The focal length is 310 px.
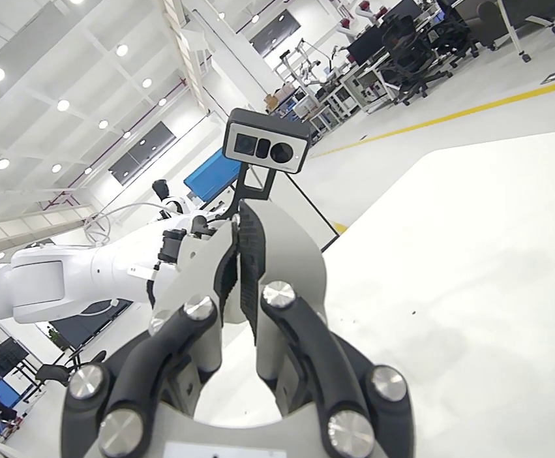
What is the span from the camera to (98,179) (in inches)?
227.73

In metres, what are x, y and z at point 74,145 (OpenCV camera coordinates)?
(-3.716, -1.551, 5.251)

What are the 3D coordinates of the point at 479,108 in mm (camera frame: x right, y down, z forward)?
(1549, -924, 2580)

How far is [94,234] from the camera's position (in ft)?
18.72

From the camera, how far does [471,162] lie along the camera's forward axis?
49.7 cm

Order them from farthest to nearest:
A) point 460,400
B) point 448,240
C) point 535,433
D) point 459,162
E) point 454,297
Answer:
point 459,162
point 448,240
point 454,297
point 460,400
point 535,433

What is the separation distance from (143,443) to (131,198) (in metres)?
6.38

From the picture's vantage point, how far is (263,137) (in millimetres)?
241

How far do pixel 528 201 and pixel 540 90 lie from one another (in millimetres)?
2368

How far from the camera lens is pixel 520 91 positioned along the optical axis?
2.29 meters

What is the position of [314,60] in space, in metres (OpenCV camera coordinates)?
(0.766, -3.318, 6.244)

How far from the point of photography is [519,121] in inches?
79.14

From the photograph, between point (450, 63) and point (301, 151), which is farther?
point (450, 63)

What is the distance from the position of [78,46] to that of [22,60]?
82.1cm

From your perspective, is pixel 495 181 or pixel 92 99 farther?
pixel 92 99

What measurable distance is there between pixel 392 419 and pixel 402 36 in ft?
16.66

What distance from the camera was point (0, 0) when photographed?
2387mm

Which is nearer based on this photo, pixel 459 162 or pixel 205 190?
pixel 459 162

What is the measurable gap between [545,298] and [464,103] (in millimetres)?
3194

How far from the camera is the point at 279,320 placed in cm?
8.4

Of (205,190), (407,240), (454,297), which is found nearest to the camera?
(454,297)

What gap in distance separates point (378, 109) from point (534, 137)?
5299 millimetres

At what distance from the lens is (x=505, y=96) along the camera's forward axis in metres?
2.41
